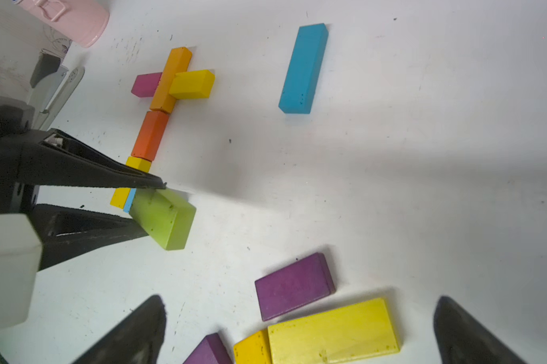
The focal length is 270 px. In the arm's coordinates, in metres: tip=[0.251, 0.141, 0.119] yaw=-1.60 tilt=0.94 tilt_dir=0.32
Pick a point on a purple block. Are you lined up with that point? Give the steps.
Purple block: pixel (297, 284)
Going straight down, the gripper lands at: (363, 294)
Offset right in the picture ~ -0.045 m
Offset up in the picture ~ 0.006 m
Picture right, in the arm's axes = (cos(yaw), sin(yaw)) = (cos(-1.60), sin(-1.60)) = (-0.029, -1.000)
Picture up, in the arm's axes = (-sin(yaw), cos(yaw)) = (1.000, -0.029)
Move = offset right * picture right + offset up * picture up = -0.045 * (-0.029, -1.000) + 0.006 * (1.000, -0.029) = (0.007, 0.045) m
New position = tip + move = (0.251, 0.141) + (0.007, 0.045) = (0.258, 0.186) m
Distance to move = sqrt(0.007**2 + 0.045**2) = 0.046 m
Lined up (within 0.02 m)? 0.046 >= 0.02, so no
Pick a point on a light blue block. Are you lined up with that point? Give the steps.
Light blue block: pixel (297, 94)
Going straight down, the gripper lands at: (363, 294)
Offset right in the picture ~ -0.043 m
Offset up in the picture ~ 0.161 m
Picture right, in the arm's axes = (cos(yaw), sin(yaw)) = (cos(-1.60), sin(-1.60)) = (-0.029, -1.000)
Picture up, in the arm's axes = (-sin(yaw), cos(yaw)) = (1.000, -0.029)
Move = offset right * picture right + offset up * picture up = -0.043 * (-0.029, -1.000) + 0.161 * (1.000, -0.029) = (0.162, 0.038) m
New position = tip + move = (0.251, 0.141) + (0.162, 0.038) = (0.413, 0.179) m
Distance to move = sqrt(0.162**2 + 0.038**2) = 0.166 m
Lined up (within 0.02 m)? 0.166 >= 0.02, so no
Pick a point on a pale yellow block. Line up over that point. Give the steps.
Pale yellow block: pixel (351, 333)
Going straight down, the gripper lands at: (363, 294)
Offset right in the picture ~ -0.008 m
Offset up in the picture ~ -0.020 m
Picture right, in the arm's axes = (cos(yaw), sin(yaw)) = (cos(-1.60), sin(-1.60)) = (-0.029, -1.000)
Picture up, in the arm's axes = (-sin(yaw), cos(yaw)) = (1.000, -0.029)
Move = offset right * picture right + offset up * picture up = -0.008 * (-0.029, -1.000) + (-0.020) * (1.000, -0.029) = (-0.020, 0.009) m
New position = tip + move = (0.251, 0.141) + (-0.020, 0.009) = (0.231, 0.150) m
Distance to move = sqrt((-0.020)**2 + 0.009**2) = 0.022 m
Lined up already (within 0.02 m)? 0.022 >= 0.02, so no
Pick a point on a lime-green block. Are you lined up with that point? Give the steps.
Lime-green block: pixel (162, 212)
Going straight down, the gripper lands at: (363, 294)
Offset right in the picture ~ -0.126 m
Offset up in the picture ~ 0.051 m
Picture right, in the arm's axes = (cos(yaw), sin(yaw)) = (cos(-1.60), sin(-1.60)) = (-0.029, -1.000)
Picture up, in the arm's axes = (-sin(yaw), cos(yaw)) = (1.000, -0.029)
Move = offset right * picture right + offset up * picture up = -0.126 * (-0.029, -1.000) + 0.051 * (1.000, -0.029) = (0.055, 0.125) m
New position = tip + move = (0.251, 0.141) + (0.055, 0.125) = (0.306, 0.266) m
Distance to move = sqrt(0.055**2 + 0.125**2) = 0.137 m
Lined up (within 0.02 m)? 0.137 >= 0.02, so no
